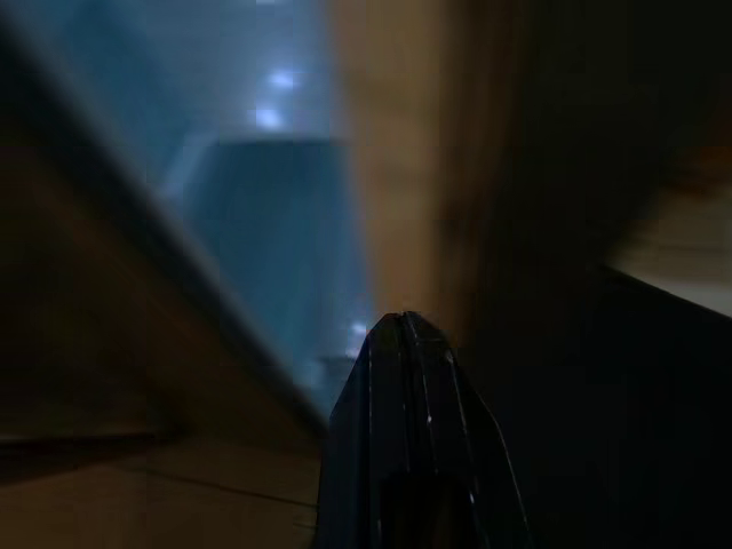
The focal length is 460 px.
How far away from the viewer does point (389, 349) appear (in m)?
0.086

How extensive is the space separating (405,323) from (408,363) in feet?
0.045

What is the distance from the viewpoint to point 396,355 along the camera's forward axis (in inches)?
3.34

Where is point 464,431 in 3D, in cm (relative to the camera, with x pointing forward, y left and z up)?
(7.1, -1.4, -2.4)

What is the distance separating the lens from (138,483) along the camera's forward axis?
0.827 meters

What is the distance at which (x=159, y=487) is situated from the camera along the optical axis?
822 mm

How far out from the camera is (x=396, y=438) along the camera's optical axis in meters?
0.070

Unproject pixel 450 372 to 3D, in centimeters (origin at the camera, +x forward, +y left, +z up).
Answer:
(8.1, -1.4, -1.7)

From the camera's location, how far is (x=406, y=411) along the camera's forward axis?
0.074 metres

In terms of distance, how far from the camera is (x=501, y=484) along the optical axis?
0.218 ft

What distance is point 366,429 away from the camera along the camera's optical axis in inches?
2.84

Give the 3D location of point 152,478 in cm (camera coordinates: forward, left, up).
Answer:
(82.8, 40.3, -37.0)

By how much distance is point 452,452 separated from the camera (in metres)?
0.068
